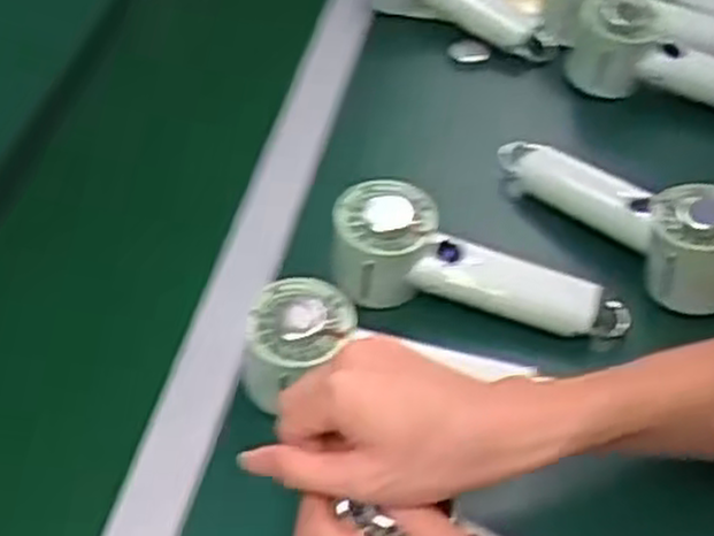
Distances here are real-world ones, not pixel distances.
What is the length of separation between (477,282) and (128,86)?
1.091 meters

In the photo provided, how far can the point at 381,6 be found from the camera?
849mm

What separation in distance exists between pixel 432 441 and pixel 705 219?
0.929 feet

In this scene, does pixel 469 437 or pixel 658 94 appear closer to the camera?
pixel 469 437

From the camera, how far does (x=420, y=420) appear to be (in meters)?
0.421

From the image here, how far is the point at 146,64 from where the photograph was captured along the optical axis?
4.916 ft

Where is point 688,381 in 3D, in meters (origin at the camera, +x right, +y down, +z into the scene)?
(0.170, 0.058, 0.463)

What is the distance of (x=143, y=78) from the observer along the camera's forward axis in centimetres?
152.8

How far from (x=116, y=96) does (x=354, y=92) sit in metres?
0.845

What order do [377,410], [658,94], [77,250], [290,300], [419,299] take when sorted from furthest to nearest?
[77,250], [658,94], [419,299], [290,300], [377,410]

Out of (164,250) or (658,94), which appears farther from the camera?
(164,250)

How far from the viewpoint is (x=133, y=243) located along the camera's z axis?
184.5 cm

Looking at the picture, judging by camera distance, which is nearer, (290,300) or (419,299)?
(290,300)

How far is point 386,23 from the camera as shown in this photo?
2.775 feet

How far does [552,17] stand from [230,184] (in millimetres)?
1109

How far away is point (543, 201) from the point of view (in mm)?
675

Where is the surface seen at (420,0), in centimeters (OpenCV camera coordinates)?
(5.8, -24.7, 84.1)

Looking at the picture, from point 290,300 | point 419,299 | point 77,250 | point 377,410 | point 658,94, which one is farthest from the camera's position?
point 77,250

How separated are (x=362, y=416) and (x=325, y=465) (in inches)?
1.23

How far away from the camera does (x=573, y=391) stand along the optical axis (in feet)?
1.488

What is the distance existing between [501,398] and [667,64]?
412 mm

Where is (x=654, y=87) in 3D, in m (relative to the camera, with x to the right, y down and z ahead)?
(0.243, -0.147, 0.738)

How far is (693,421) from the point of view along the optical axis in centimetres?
45.9
